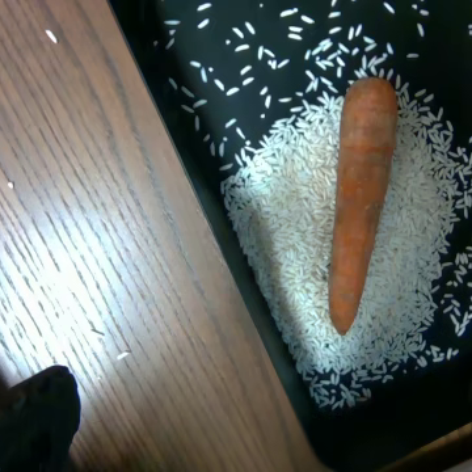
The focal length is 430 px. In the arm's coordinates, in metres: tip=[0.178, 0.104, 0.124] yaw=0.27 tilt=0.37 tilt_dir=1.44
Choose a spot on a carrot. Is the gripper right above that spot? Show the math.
Carrot: pixel (370, 109)
Going straight down, the gripper lands at: (234, 274)
Error right in the image ≈ 0.062 m
Error up in the image ≈ 0.081 m
Image right, in the arm's axes = (cos(yaw), sin(yaw)) = (cos(0.27), sin(0.27)) = (0.964, 0.267)
Image up, in the arm's axes = (-sin(yaw), cos(yaw)) = (-0.267, 0.964)
Move = error right × image right + error up × image up = 0.062 × (0.964, 0.267) + 0.081 × (-0.267, 0.964) = (0.038, 0.095) m
Target = tip + move = (0.178, 0.104) + (0.038, 0.095) = (0.216, 0.199) m
Length of the move = √(0.038² + 0.095²) = 0.102 m
Lined up (within 0.02 m)? 0.102 ≥ 0.02, so no
